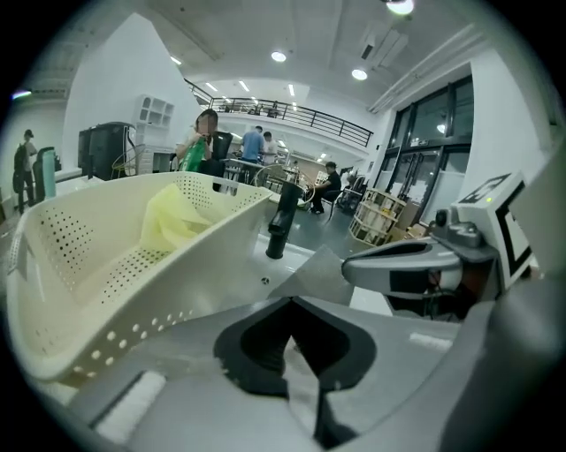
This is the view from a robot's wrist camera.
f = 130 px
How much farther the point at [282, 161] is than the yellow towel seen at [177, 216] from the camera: 5.19 m.
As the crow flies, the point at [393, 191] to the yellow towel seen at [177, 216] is 4.52 m.
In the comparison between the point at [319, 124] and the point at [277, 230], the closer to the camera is the point at [277, 230].
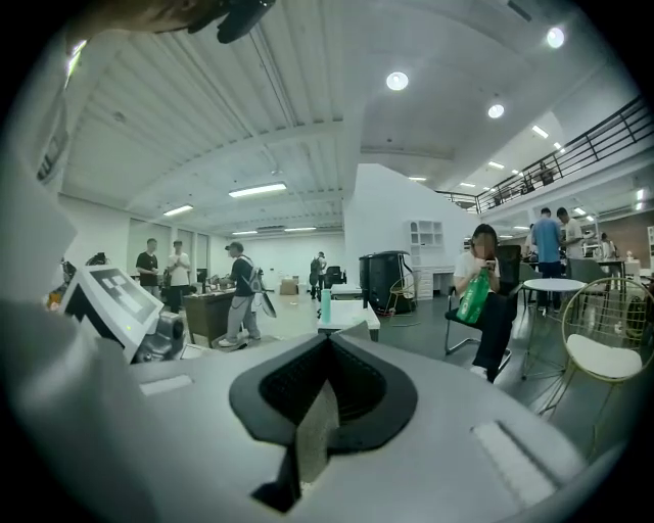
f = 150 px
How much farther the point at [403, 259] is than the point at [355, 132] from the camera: 0.99 m.
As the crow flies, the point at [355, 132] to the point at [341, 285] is 2.34 m.
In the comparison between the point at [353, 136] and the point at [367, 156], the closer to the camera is the point at [353, 136].
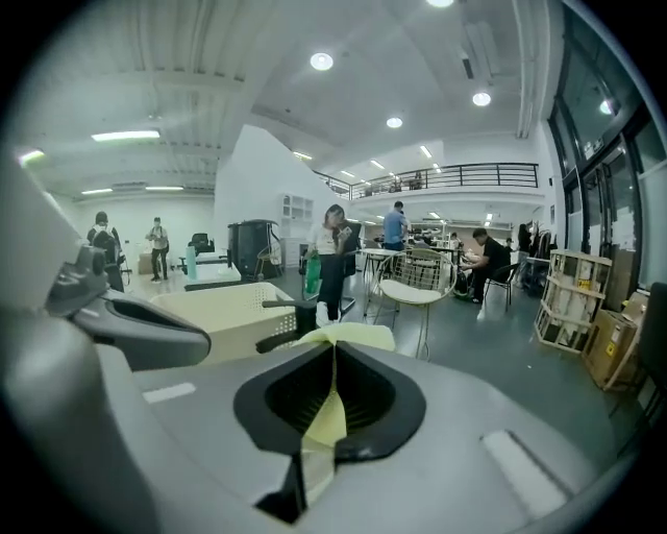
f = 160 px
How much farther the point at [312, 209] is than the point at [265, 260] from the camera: 1.86 m.
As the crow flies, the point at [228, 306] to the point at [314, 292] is 1.00 m.
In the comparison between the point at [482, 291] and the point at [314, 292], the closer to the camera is the point at [314, 292].
